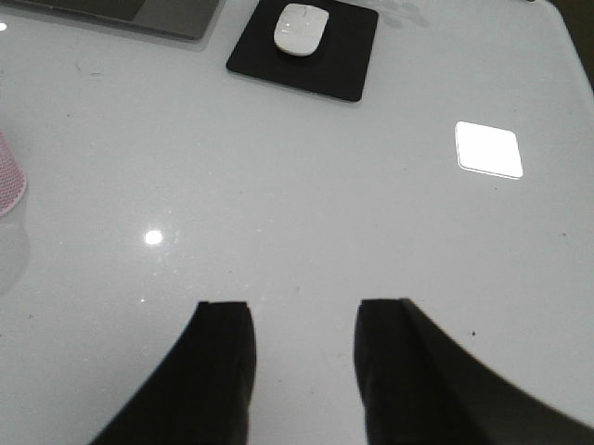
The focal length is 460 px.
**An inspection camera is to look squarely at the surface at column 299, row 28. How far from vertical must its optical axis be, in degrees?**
6

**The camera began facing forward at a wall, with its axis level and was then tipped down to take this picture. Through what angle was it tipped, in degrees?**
54

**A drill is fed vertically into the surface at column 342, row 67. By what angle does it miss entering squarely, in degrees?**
0

